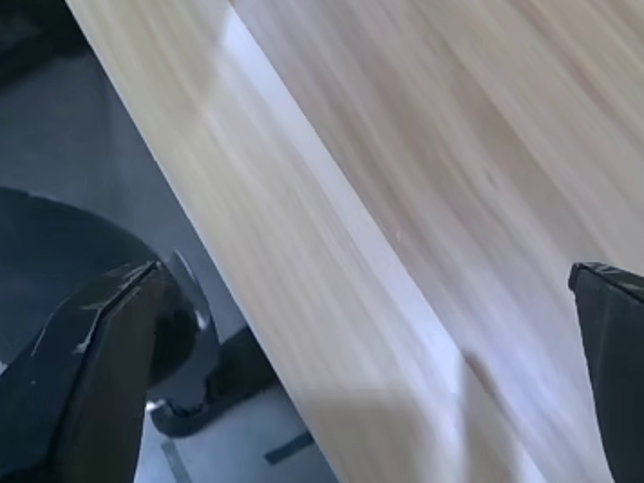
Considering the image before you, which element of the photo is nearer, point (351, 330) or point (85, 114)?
point (351, 330)

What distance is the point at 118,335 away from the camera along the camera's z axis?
0.341ft

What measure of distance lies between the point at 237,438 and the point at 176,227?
26.1 cm

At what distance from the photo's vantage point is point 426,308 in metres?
0.22

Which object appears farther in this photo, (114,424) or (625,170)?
(625,170)

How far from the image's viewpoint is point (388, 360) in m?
0.22

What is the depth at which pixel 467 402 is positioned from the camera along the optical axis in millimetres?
215

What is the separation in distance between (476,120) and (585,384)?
92mm

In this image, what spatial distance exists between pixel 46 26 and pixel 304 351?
2.687 feet

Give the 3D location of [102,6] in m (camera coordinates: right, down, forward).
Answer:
(-0.084, -0.090, 0.270)

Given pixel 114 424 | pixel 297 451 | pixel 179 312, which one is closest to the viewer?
pixel 114 424

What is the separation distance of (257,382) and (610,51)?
2.034ft

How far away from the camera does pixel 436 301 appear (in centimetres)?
22.5

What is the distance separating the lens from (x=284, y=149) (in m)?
0.24

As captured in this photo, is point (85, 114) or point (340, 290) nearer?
point (340, 290)

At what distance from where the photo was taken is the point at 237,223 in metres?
0.24

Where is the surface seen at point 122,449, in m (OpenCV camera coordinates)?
(-0.029, 0.030, 0.102)

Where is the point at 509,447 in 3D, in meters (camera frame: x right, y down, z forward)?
(0.055, 0.061, 0.210)

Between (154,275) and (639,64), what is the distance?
19.0cm

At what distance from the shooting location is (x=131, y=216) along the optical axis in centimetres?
86.9

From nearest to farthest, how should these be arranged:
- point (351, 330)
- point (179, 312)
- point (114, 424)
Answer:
point (114, 424)
point (351, 330)
point (179, 312)

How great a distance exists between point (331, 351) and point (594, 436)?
8.1 centimetres

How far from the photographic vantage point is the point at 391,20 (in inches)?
10.04
